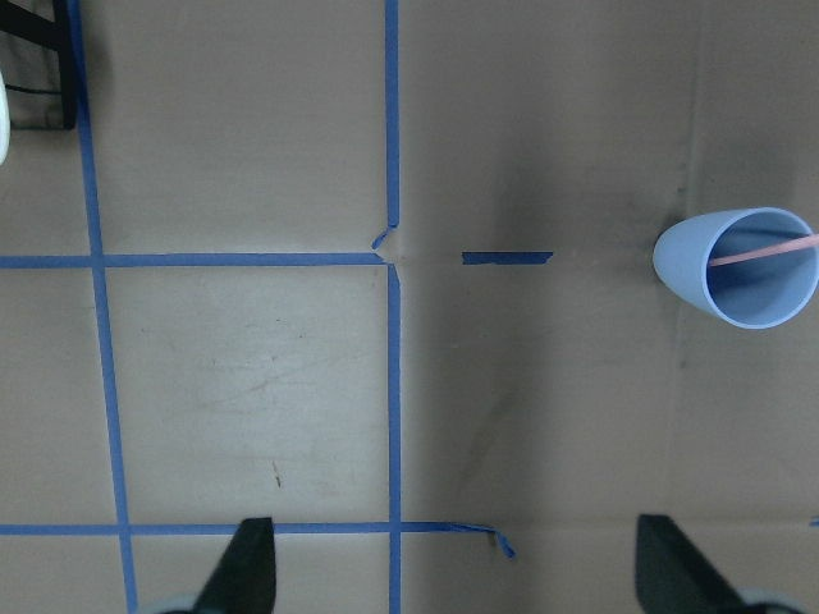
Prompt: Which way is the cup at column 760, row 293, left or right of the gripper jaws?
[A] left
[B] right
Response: B

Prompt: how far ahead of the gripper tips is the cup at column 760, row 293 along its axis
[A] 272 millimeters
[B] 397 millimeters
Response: A

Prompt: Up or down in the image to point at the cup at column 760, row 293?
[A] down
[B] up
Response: B

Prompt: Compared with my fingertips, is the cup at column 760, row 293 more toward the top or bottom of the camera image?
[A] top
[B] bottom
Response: A

